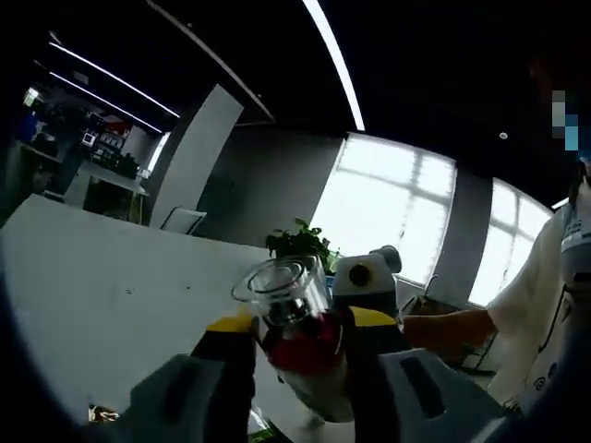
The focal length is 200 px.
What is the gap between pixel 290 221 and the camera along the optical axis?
2823 millimetres

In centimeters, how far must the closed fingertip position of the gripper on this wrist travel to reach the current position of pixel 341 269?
11.0

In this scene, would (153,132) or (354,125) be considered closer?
(354,125)

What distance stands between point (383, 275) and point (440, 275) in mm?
2433

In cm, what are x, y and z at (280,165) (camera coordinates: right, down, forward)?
(-31.8, -89.9, 307.5)

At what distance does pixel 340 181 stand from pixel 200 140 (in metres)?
2.129

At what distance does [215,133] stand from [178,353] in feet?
9.903

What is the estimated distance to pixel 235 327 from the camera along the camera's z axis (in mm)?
82

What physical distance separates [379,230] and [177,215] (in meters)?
2.247

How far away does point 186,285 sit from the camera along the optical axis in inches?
19.72

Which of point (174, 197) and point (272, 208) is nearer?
point (174, 197)

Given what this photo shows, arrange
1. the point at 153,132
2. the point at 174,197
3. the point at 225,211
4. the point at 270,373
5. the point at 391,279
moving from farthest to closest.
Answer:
the point at 153,132, the point at 225,211, the point at 174,197, the point at 270,373, the point at 391,279

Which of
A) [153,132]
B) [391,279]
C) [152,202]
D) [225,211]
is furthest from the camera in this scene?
[153,132]

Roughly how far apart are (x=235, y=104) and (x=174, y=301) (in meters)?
3.163

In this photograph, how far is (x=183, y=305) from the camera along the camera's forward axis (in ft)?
1.306

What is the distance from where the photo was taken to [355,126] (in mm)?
2741

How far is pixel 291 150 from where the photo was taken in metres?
3.068

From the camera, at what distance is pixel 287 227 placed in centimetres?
281.7

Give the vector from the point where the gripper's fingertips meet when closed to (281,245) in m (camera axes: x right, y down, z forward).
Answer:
(-0.097, 0.081, 0.903)

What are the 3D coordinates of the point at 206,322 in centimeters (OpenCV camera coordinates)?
(-22.2, 24.1, 38.0)

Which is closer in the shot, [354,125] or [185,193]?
[185,193]

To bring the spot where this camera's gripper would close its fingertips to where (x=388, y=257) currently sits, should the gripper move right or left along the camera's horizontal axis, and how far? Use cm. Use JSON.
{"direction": "right", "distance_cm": 11.2}

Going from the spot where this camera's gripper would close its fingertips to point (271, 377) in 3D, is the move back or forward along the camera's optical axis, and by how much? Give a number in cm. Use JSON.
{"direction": "forward", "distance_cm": 16.3}

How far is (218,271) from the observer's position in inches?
29.24

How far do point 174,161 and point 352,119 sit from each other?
2700 millimetres

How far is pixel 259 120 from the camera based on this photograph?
3.416 m

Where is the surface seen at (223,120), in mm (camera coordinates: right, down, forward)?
(-1186, -1572, 2597)
